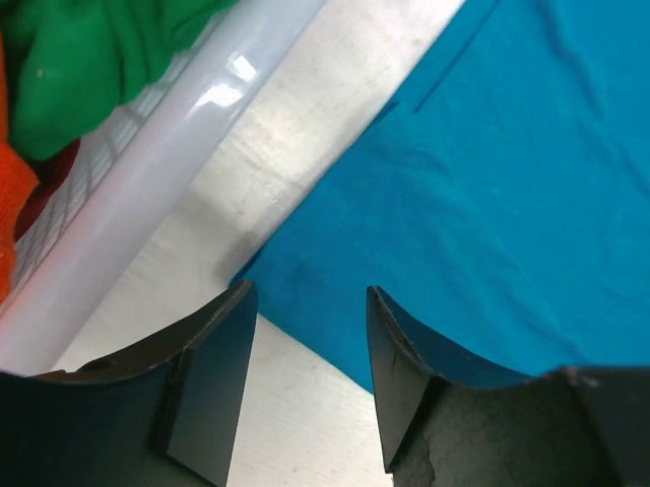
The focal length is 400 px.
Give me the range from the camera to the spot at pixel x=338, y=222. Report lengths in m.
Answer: 0.203 m.
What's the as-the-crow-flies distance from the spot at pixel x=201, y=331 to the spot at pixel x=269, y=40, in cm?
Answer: 7.2 cm.
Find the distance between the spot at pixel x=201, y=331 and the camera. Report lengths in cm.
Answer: 9.6 cm.
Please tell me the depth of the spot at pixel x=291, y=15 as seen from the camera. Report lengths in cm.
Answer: 9.4 cm.
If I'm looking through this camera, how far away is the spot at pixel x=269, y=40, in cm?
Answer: 9.5 cm.
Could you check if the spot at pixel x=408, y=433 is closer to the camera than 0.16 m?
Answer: Yep.
